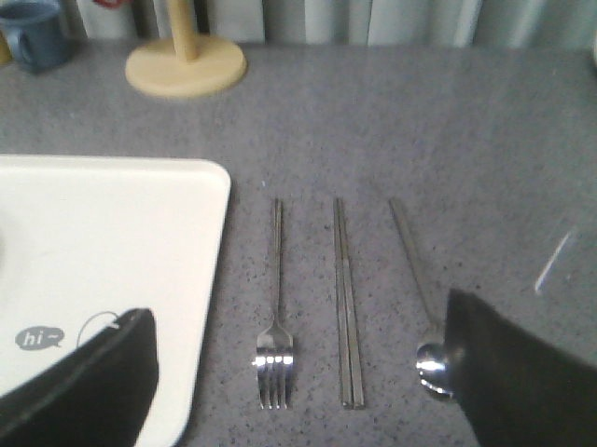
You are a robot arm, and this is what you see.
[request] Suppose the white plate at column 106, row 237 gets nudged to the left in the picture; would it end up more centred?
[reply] no
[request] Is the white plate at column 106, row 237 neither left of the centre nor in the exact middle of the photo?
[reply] no
